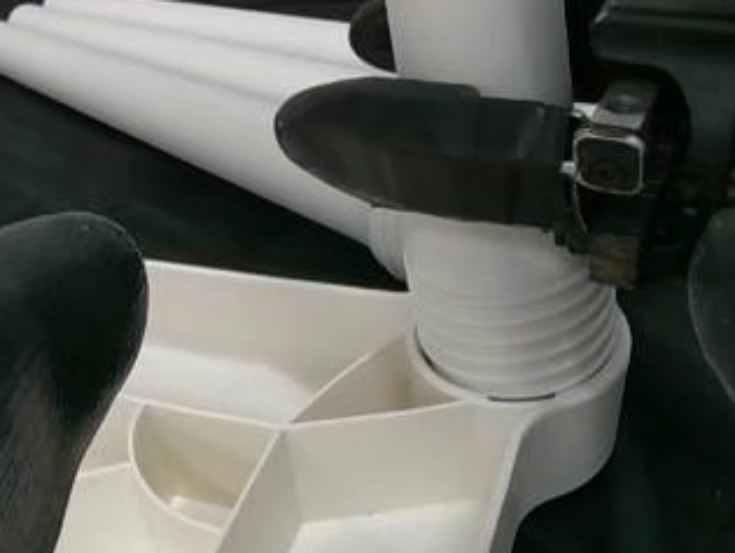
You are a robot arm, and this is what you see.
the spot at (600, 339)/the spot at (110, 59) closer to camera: The spot at (600, 339).
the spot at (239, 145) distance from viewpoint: 33.9 cm.
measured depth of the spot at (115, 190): 36.9 cm.
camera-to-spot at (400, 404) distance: 24.5 cm.
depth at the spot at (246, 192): 35.7 cm.
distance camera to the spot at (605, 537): 21.8 cm.
